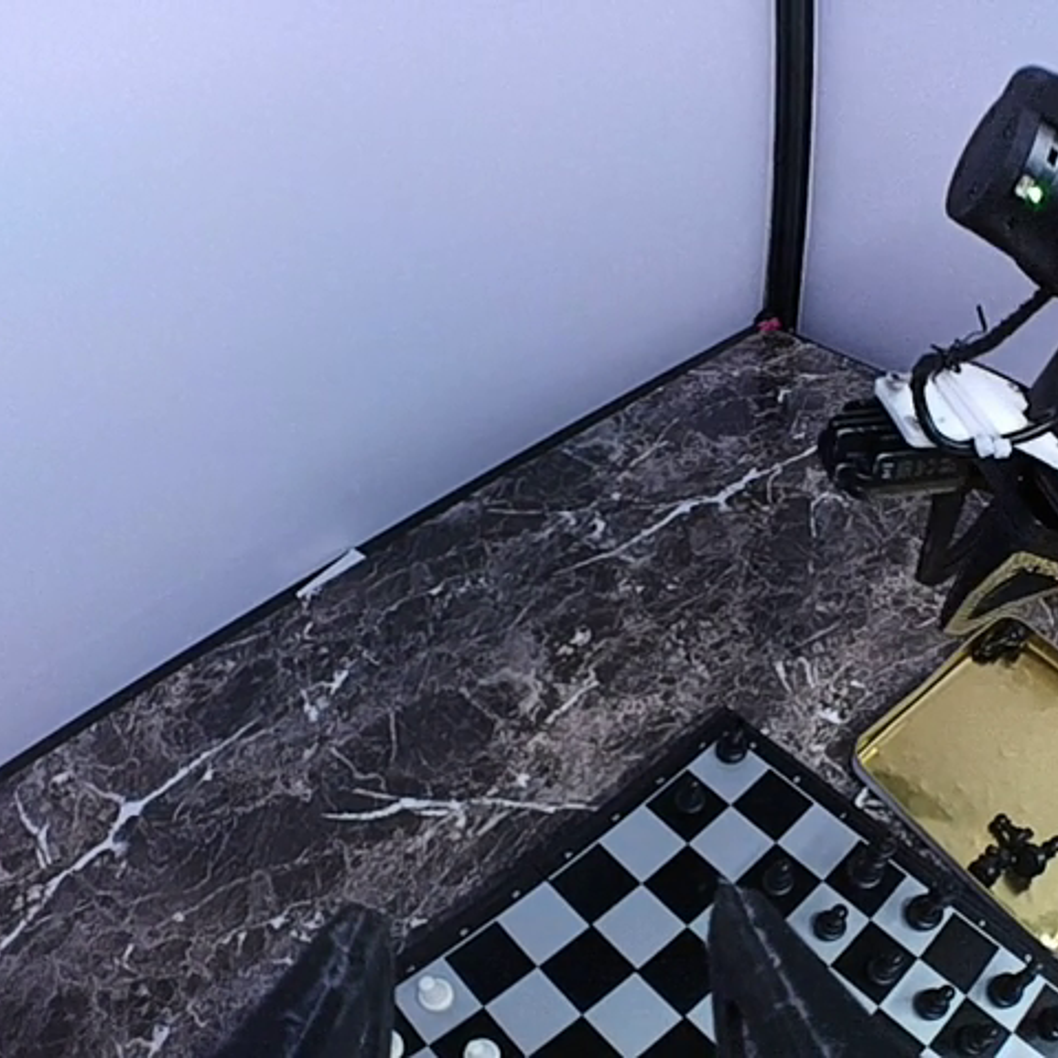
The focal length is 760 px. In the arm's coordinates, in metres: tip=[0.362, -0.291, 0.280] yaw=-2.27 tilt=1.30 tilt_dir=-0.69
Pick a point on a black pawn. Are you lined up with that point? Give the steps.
Black pawn: at (933, 1003)
Where the gripper would land if lowered vertically: below the image
Offset right in the image ≈ 0.157 m
Offset up in the image ≈ 0.030 m
Image right, in the arm's axes = (cos(yaw), sin(yaw)) = (cos(-2.27), sin(-2.27)) = (-0.644, -0.765)
Image up, in the arm's axes = (-sin(yaw), cos(yaw)) = (0.765, -0.644)
Move = offset right · image right + offset up · image up = 0.157 · (-0.644, -0.765) + 0.030 · (0.765, -0.644) = (-0.078, -0.139) m
Target = tip + move = (0.362, -0.291) + (-0.078, -0.139) = (0.284, -0.430) m
Distance to move = √((-0.078)² + (-0.139)²) = 0.159 m
Lined up (within 0.02 m)? 0.159 ≥ 0.02, so no
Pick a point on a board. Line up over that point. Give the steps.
Board: at (576, 959)
Where the gripper would land if lowered vertically: below the image
Offset right in the image ≈ -0.003 m
Offset up in the image ≈ 0.078 m
Image right, in the arm's axes = (cos(yaw), sin(yaw)) = (cos(-2.27), sin(-2.27)) = (-0.644, -0.765)
Image up, in the arm's axes = (-sin(yaw), cos(yaw)) = (0.765, -0.644)
Move = offset right · image right + offset up · image up = -0.003 · (-0.644, -0.765) + 0.078 · (0.765, -0.644) = (0.062, -0.048) m
Target = tip + move = (0.362, -0.291) + (0.062, -0.048) = (0.424, -0.339) m
Distance to move = √(0.062² + (-0.048)²) = 0.078 m
Lined up before moving (within 0.02 m)? 0.078 ≥ 0.02, so no
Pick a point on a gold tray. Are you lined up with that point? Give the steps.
Gold tray: at (1021, 737)
Where the gripper would land if lowered vertically: below the image
Offset right in the image ≈ 0.270 m
Offset up in the image ≈ 0.176 m
Image right, in the arm's axes = (cos(yaw), sin(yaw)) = (cos(-2.27), sin(-2.27)) = (-0.644, -0.765)
Image up, in the arm's axes = (-sin(yaw), cos(yaw)) = (0.765, -0.644)
Move = offset right · image right + offset up · image up = 0.270 · (-0.644, -0.765) + 0.176 · (0.765, -0.644) = (-0.039, -0.320) m
Target = tip + move = (0.362, -0.291) + (-0.039, -0.320) = (0.323, -0.611) m
Distance to move = √((-0.039)² + (-0.320)²) = 0.322 m
Lined up (within 0.02 m)? 0.322 ≥ 0.02, so no
